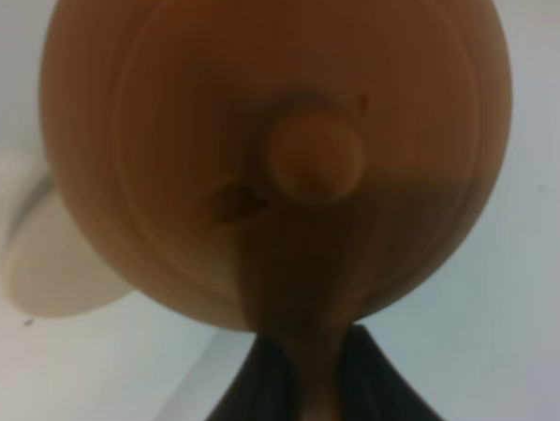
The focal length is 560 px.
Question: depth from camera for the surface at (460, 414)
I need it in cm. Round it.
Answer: Estimated at 38 cm.

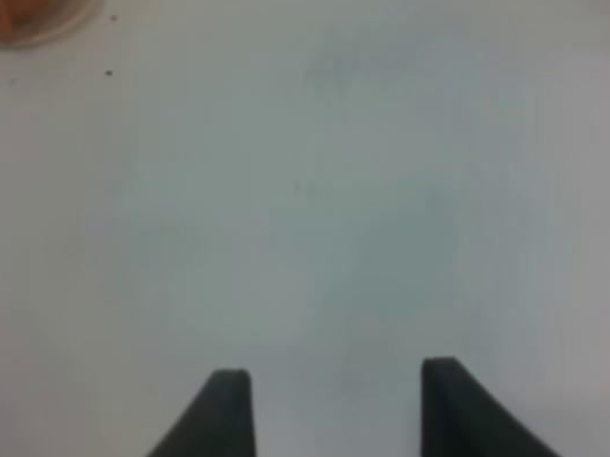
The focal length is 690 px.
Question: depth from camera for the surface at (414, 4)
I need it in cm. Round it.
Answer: Estimated at 55 cm.

